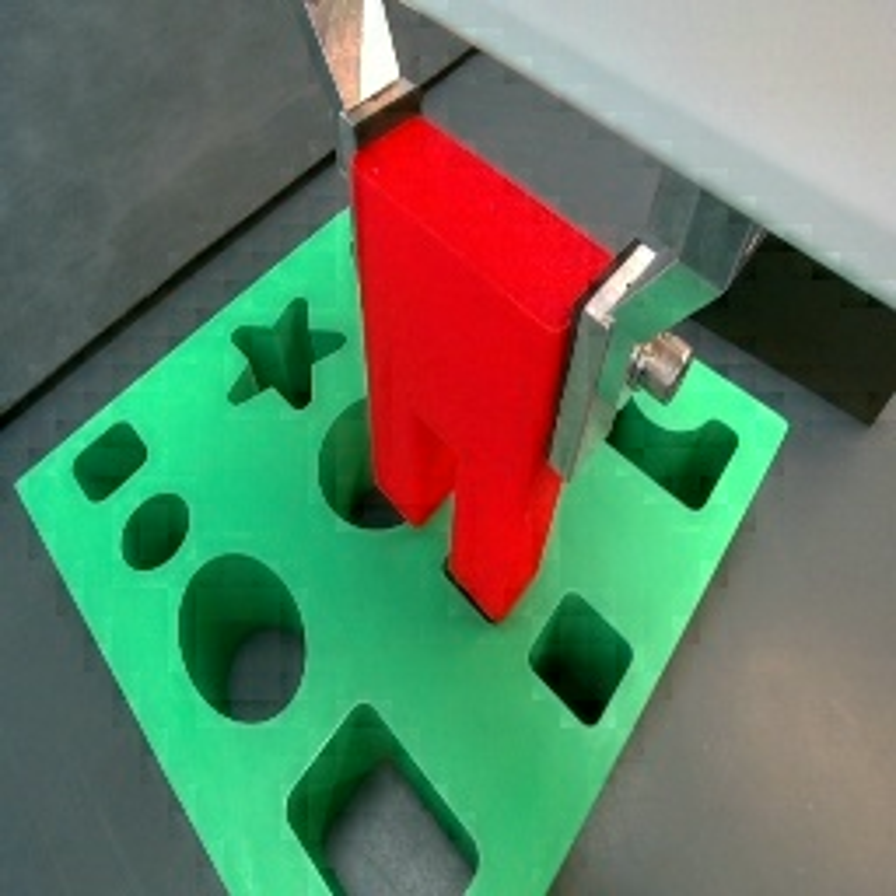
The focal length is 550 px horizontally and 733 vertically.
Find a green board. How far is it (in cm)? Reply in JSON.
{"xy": [222, 498], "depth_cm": 21.9}
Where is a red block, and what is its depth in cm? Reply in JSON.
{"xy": [470, 288], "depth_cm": 11.9}
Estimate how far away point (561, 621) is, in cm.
20.2
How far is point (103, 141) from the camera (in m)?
0.333
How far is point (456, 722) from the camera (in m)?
0.175
